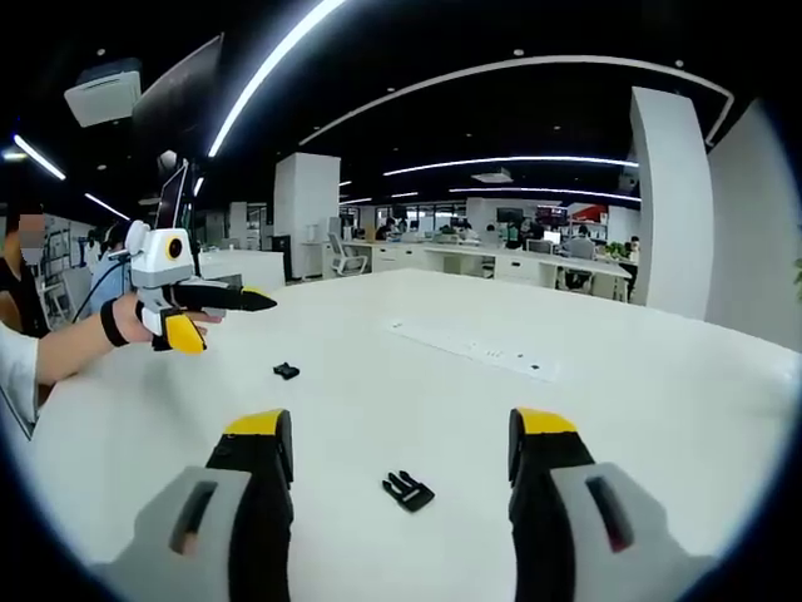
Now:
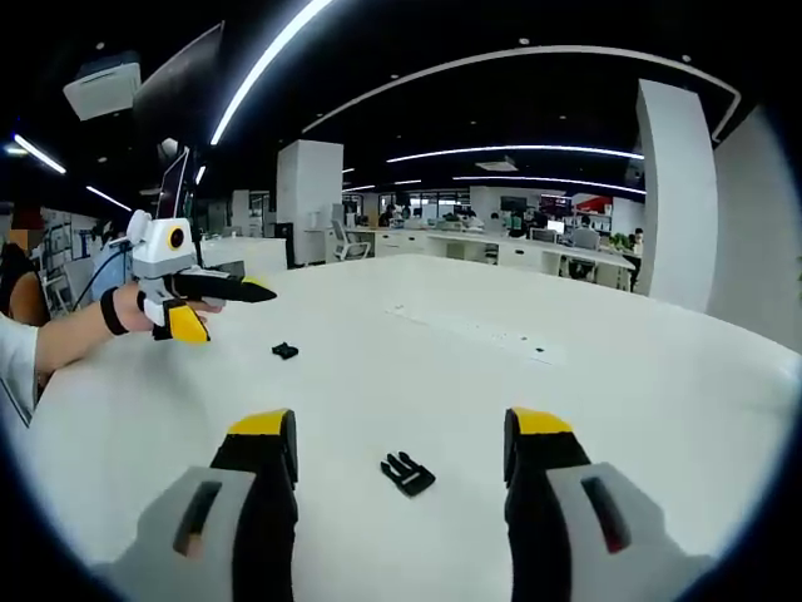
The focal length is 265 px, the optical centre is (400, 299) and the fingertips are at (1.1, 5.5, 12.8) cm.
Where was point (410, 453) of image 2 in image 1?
[410, 472]
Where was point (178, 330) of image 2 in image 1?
[176, 340]
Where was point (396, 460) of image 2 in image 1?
[397, 479]
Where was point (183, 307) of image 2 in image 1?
[180, 316]
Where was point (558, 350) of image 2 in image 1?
[554, 365]
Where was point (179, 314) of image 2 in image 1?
[177, 323]
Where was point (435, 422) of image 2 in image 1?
[433, 441]
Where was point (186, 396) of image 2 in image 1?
[187, 411]
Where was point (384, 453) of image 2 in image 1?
[384, 472]
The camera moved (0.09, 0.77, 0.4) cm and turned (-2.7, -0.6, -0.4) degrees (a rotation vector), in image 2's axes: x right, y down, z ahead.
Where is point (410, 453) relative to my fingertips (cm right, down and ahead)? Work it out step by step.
Match in image 1: (410, 472)
Lens distortion: too large to triangulate
Depth by eye ~ 15.8 cm
Right of the camera ~ 0.7 cm
Down from the camera ~ 10.5 cm
Offset = (right, down, depth) - fingertips = (0.7, 10.5, 15.8) - (1.1, 5.5, 12.8) = (-0.4, 5.0, 3.0) cm
Between the fingers? no
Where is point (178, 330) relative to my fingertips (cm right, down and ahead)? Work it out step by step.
Match in image 1: (176, 340)
Lens distortion: too large to triangulate
Depth by eye ~ 17.3 cm
Right of the camera ~ -19.7 cm
Down from the camera ~ 2.8 cm
Offset = (right, down, depth) - fingertips = (-19.7, 2.8, 17.3) - (1.1, 5.5, 12.8) = (-20.8, -2.7, 4.5) cm
Between the fingers? no
